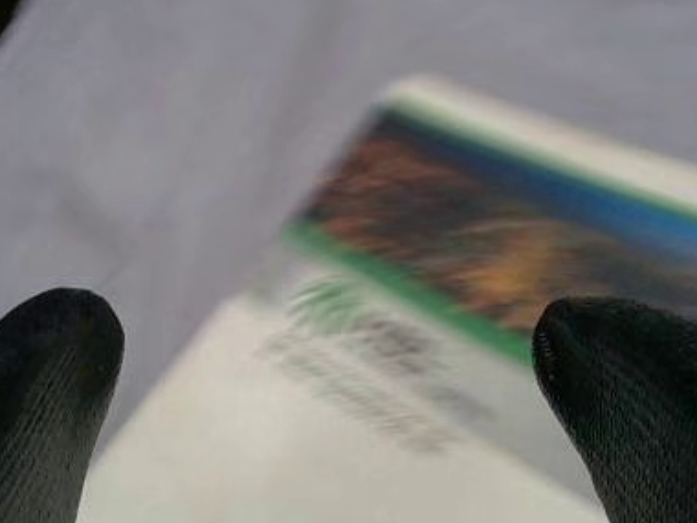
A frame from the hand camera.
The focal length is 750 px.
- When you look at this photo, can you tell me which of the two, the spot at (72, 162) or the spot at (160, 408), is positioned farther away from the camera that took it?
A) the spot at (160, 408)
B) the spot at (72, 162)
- B
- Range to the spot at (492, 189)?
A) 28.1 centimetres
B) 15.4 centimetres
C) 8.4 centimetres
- A
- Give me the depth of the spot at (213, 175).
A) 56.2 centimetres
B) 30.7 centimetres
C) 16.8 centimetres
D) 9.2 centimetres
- B
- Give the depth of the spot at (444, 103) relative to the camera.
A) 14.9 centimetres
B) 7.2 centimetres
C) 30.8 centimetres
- C
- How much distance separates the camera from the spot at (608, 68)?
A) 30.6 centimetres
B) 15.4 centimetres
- A
